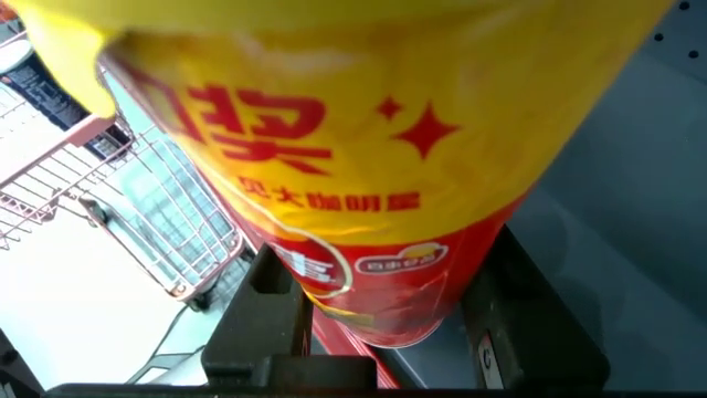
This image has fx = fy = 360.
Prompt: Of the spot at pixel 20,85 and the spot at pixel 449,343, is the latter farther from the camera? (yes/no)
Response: No.

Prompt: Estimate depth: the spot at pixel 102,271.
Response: 47.4 inches.

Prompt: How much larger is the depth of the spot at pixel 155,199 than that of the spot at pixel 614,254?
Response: 42.0 inches.

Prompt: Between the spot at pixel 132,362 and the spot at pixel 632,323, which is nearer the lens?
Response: The spot at pixel 632,323.

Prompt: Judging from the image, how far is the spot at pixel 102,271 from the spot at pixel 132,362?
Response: 12.9 inches.

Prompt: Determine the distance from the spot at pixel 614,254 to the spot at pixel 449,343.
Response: 4.3 inches.

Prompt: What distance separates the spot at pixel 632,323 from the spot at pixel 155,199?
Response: 54.1 inches.

